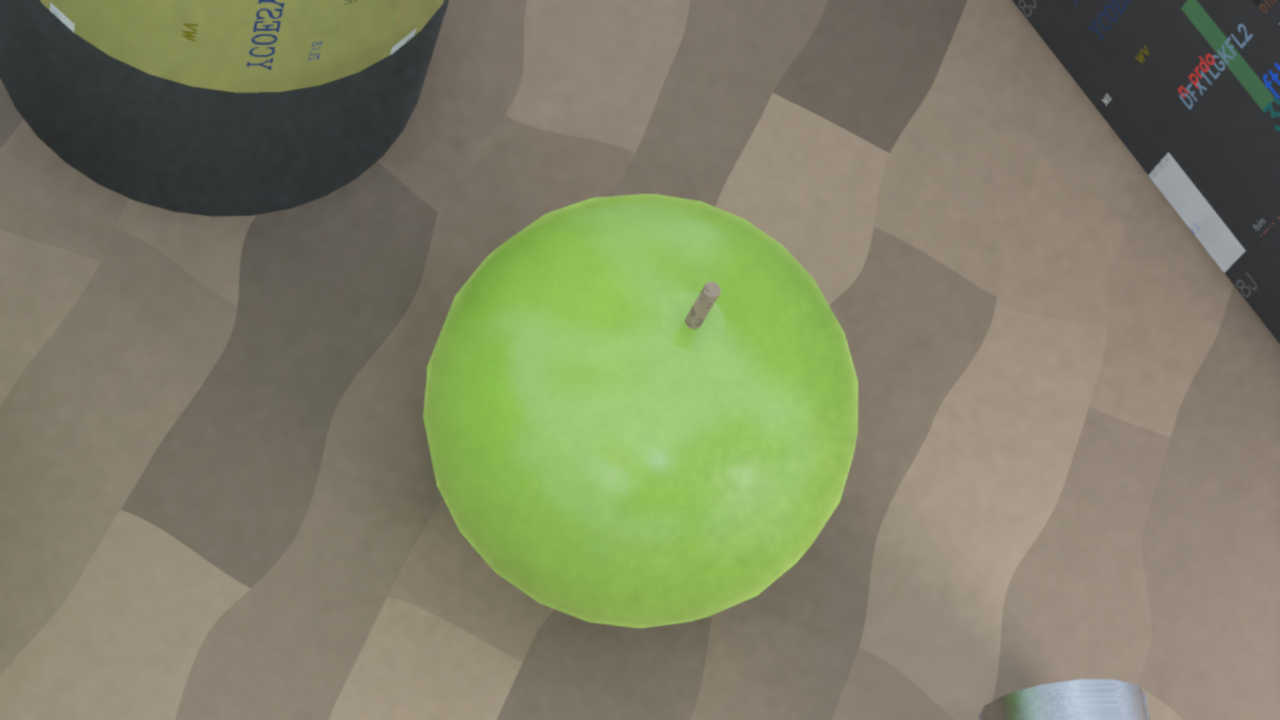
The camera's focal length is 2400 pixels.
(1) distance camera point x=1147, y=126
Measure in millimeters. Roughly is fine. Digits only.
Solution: 449
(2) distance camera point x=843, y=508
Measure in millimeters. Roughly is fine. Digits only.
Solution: 409
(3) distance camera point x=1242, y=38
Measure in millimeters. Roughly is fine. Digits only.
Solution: 418
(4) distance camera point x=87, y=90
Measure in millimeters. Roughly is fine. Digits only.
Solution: 379
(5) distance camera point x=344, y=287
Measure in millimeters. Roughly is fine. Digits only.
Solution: 404
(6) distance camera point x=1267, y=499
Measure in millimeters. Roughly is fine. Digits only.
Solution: 431
